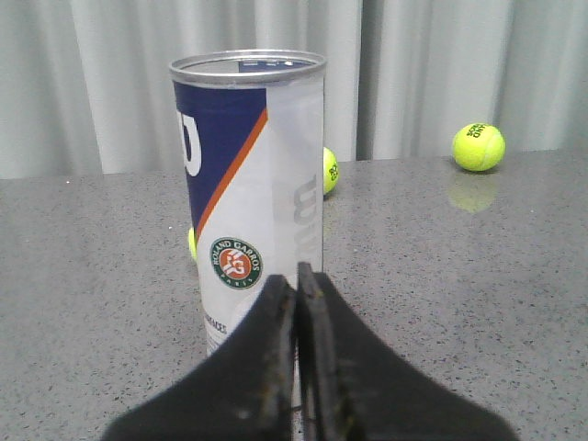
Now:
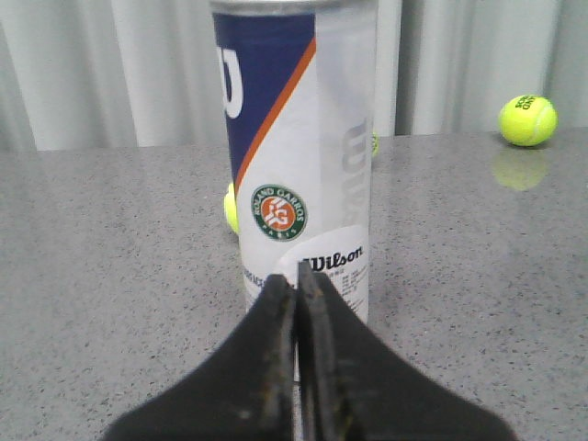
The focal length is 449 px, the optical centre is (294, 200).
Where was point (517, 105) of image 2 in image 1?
[468, 133]
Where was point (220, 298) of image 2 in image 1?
[183, 334]
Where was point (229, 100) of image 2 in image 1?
[188, 159]
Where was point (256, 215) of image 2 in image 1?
[215, 265]
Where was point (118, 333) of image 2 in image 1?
[82, 373]
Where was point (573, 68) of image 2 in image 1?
[520, 96]
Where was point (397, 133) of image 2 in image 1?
[358, 158]
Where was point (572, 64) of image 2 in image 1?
[519, 93]
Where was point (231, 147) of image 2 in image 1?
[190, 201]
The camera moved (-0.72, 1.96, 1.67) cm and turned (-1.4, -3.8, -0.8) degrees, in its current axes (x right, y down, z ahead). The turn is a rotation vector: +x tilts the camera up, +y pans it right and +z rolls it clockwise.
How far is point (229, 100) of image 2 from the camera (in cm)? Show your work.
Same point in image 1: (188, 159)
Lens distortion: small
Corrected for the turn = (188, 159) rotated by (1.4, 3.8, 0.8) degrees = (219, 147)
Disparity in y = 147 - 100 = 47 px
Pixels from centre = 147 - 200 = -53 px
Depth = (focal length * move down - pixels from centre * move ahead) / disparity = (449 * 1.96 - (-53) * 1.67) / 47 = (880.04 - (-88.51)) / 47 = 968.55 / 47 = 20.6 cm
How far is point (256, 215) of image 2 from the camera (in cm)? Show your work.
Same point in image 1: (215, 265)
Lens distortion: small
Corrected for the turn = (215, 265) rotated by (1.4, 3.8, 0.8) degrees = (245, 252)
Disparity in y = 252 - 215 = 37 px
Pixels from centre = 252 - 200 = 52 px
Depth = (focal length * move down - pixels from centre * move ahead) / disparity = (449 * 1.96 - 52 * 1.67) / 37 = (880.04 - 86.84) / 37 = 793.2 / 37 = 21.4 cm
